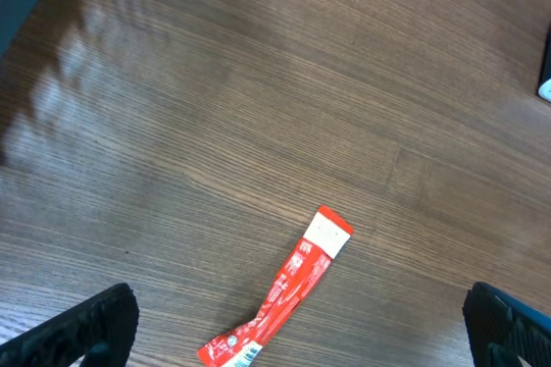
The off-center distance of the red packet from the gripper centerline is 2.0 in to the left.
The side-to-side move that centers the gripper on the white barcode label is 1.4 in to the left.
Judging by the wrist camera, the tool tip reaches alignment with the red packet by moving down.
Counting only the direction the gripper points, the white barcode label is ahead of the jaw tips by 3.7 in.
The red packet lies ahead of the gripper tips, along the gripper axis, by 3.6 in.
